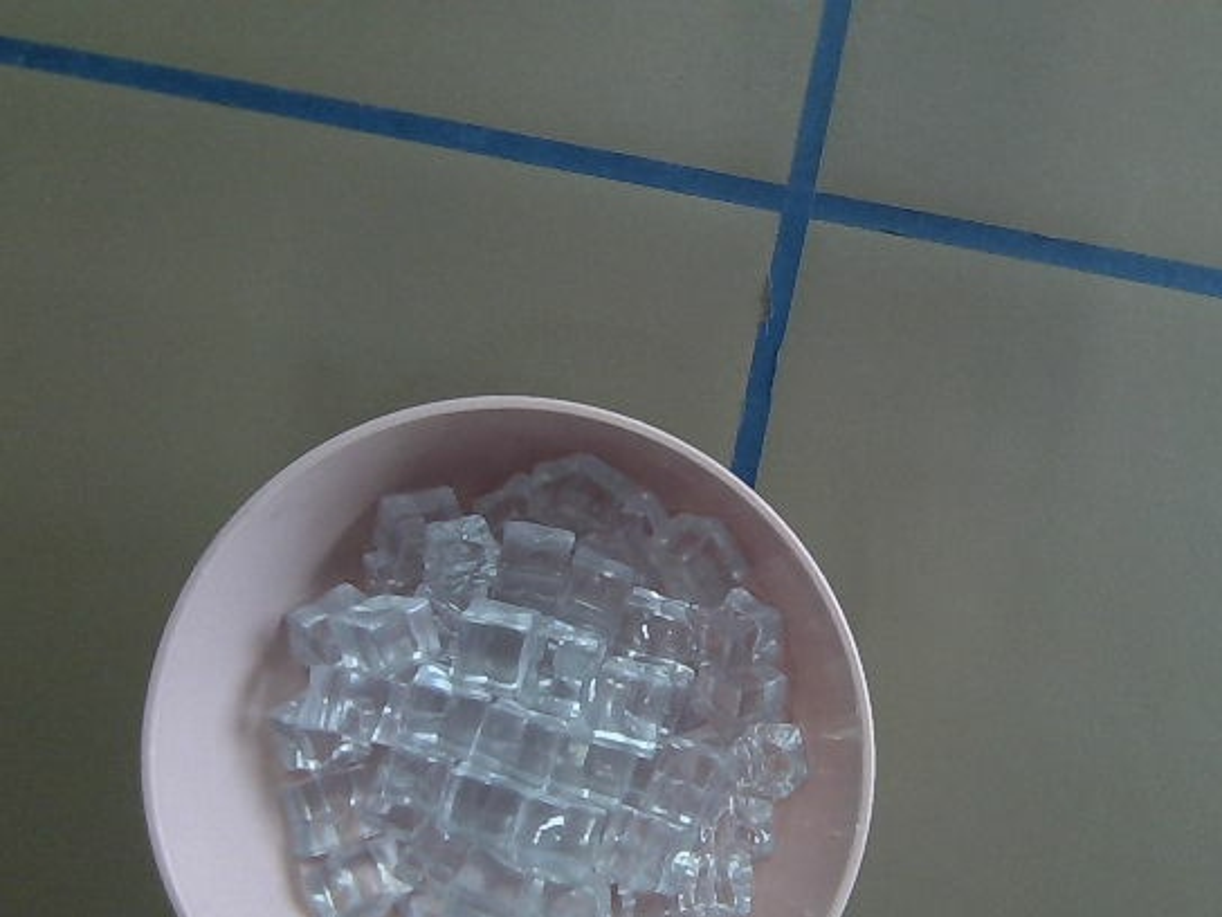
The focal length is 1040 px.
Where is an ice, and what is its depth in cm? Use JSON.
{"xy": [351, 886], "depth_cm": 33.3}
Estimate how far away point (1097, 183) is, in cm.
37.9
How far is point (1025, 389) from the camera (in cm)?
38.0
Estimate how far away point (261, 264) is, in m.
0.380
